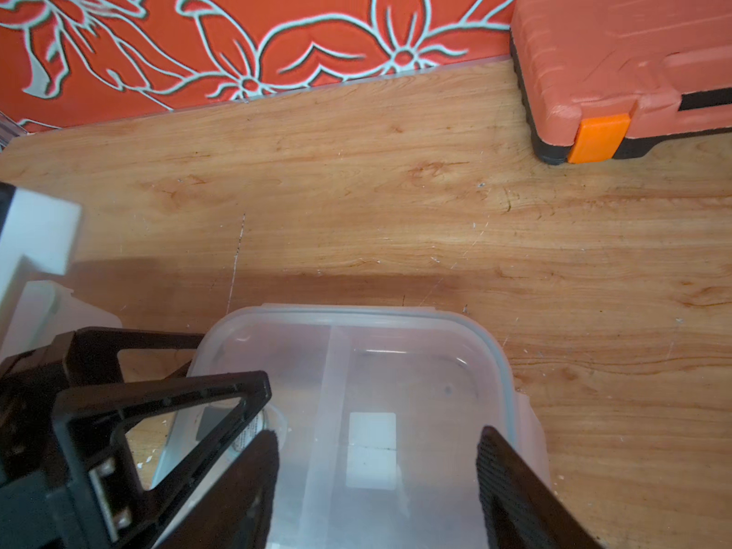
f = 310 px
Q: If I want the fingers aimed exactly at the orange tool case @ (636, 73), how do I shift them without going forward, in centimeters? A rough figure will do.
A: right 20 centimeters; up 11 centimeters
